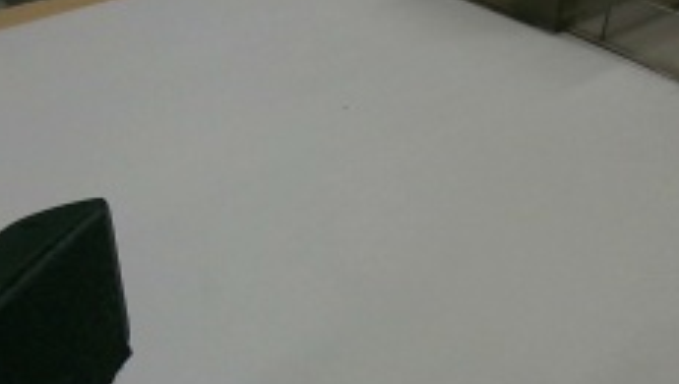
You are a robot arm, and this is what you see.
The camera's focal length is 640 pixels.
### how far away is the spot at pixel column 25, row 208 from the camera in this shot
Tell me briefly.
26.1 centimetres from the camera.

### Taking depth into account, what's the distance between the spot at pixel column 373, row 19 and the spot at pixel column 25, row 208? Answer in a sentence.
It comes to 23.9 centimetres.

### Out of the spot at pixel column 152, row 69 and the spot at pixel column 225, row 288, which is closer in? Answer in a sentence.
That would be the spot at pixel column 225, row 288.

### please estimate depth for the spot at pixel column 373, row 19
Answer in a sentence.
That's 41.1 centimetres.

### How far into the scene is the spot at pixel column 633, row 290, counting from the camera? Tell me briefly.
Somewhere near 20.2 centimetres.

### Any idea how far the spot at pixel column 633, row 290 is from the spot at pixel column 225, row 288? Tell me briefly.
Somewhere around 13.5 centimetres.

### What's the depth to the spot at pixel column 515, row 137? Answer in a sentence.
It's about 28.6 centimetres away.

